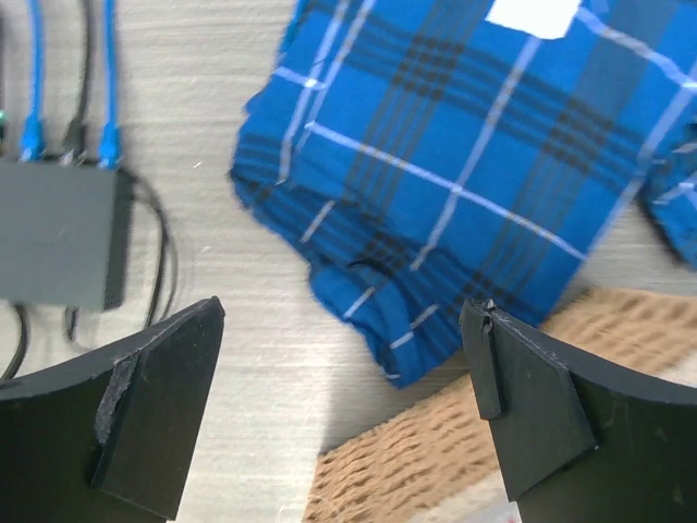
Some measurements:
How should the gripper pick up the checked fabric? Pinch a raised fold gently
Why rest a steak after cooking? To help it keep its juices
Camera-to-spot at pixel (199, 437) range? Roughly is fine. It's about 32cm away.
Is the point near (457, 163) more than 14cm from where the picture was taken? Yep.
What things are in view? Blue plaid cloth, dark box with cables, tan textured material, gripper jaws
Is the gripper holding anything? No, its jaws are open and empty.
